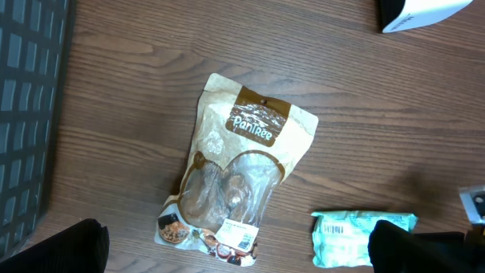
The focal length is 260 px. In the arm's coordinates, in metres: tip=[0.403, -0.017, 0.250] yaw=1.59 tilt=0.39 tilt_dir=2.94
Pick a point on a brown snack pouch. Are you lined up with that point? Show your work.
Brown snack pouch: at (254, 130)
Where the gripper would land: (212, 155)
Error right in the image ~ 0.054 m
Error up in the image ~ 0.031 m
Image right, in the arm's axes = (cos(yaw), sin(yaw)) = (cos(1.59), sin(1.59)) = (-0.019, 1.000)
Image up, in the arm's axes = (-sin(yaw), cos(yaw)) = (-1.000, -0.019)
Move = error right * image right + error up * image up = 0.054 * (-0.019, 1.000) + 0.031 * (-1.000, -0.019) = (-0.032, 0.053) m
New position = tip + move = (0.403, -0.017) + (-0.032, 0.053) = (0.371, 0.036) m
Distance to move = sqrt((-0.032)**2 + 0.053**2) = 0.062 m
Lined up (within 0.02 m)? 0.062 >= 0.02, so no
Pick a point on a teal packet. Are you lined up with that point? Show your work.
Teal packet: at (343, 227)
Where the gripper would land: (212, 155)
Error right in the image ~ 0.177 m
Error up in the image ~ -0.098 m
Image right, in the arm's axes = (cos(yaw), sin(yaw)) = (cos(1.59), sin(1.59)) = (-0.019, 1.000)
Image up, in the arm's axes = (-sin(yaw), cos(yaw)) = (-1.000, -0.019)
Move = error right * image right + error up * image up = 0.177 * (-0.019, 1.000) + (-0.098) * (-1.000, -0.019) = (0.095, 0.179) m
New position = tip + move = (0.403, -0.017) + (0.095, 0.179) = (0.498, 0.162) m
Distance to move = sqrt(0.095**2 + 0.179**2) = 0.203 m
Lined up (within 0.02 m)? 0.203 >= 0.02, so no
